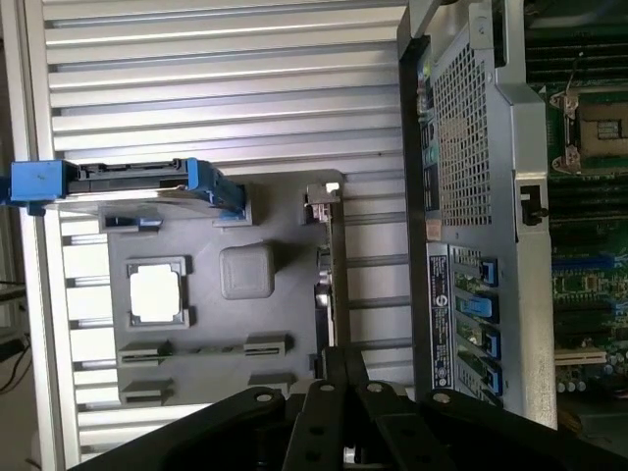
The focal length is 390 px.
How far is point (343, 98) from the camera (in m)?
0.358
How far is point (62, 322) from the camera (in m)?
0.361
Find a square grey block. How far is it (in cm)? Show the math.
Position in the image: (247, 267)
Edges: (245, 245), (249, 298)
Span in the image = sqrt((249 - 245)^2 + (298 - 245)^2) = 53 px
Actual span ≈ 2.9 cm
Distance = focal length * actual span / span in the image = 390 * 2.9 / 53 = 21.3 cm
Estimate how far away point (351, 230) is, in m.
0.360
